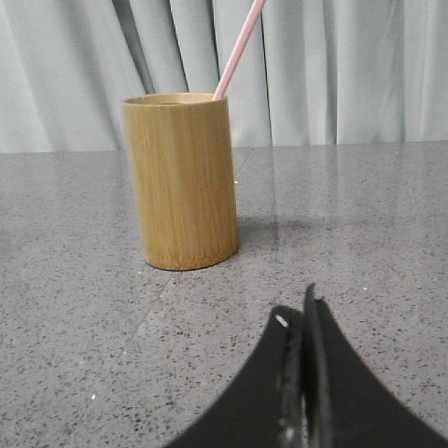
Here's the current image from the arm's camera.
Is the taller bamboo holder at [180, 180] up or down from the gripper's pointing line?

Shift down.

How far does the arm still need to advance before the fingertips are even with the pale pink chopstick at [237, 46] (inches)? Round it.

Roughly 11 in ahead of the tips.

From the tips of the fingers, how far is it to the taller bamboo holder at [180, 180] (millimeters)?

I'd put it at 246 mm.

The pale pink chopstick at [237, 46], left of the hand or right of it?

Left!

